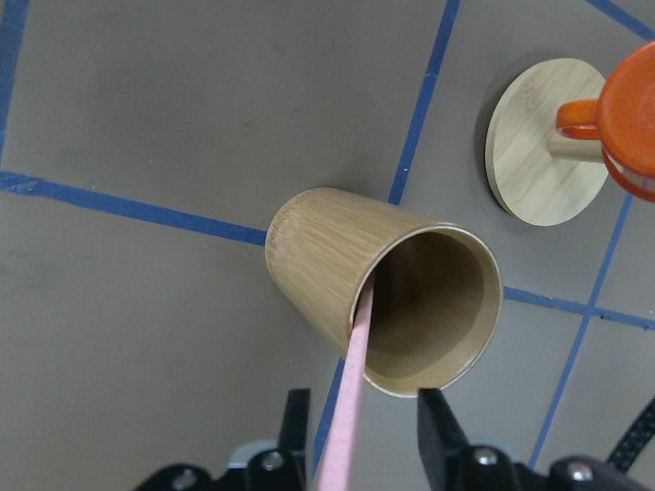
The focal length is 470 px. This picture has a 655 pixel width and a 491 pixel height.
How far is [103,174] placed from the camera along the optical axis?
0.858ft

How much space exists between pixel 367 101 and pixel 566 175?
0.180m

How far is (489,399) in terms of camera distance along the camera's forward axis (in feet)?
1.367

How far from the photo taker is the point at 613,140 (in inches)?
8.74

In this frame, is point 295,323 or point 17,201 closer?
point 17,201

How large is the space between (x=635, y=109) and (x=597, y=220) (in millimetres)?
225

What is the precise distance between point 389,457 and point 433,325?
0.191 metres

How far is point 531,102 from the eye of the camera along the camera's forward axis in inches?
13.68

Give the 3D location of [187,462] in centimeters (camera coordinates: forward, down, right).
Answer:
(32.1, 15.0, -9.9)

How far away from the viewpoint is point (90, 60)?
24.7cm

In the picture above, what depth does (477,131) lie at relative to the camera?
349 mm

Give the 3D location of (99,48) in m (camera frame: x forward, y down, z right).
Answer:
(0.247, -0.102, -0.122)

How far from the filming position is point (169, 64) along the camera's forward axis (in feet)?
0.857

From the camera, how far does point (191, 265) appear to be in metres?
0.291

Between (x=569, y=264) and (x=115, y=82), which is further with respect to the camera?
(x=569, y=264)

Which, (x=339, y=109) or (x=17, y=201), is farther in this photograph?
(x=339, y=109)

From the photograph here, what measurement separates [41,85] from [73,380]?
0.548ft

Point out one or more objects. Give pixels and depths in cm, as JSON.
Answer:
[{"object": "orange cup", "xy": [629, 123], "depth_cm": 21.8}, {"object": "chopstick", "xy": [353, 380], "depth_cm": 16.0}, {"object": "round wooden stand", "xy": [532, 143], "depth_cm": 35.6}]
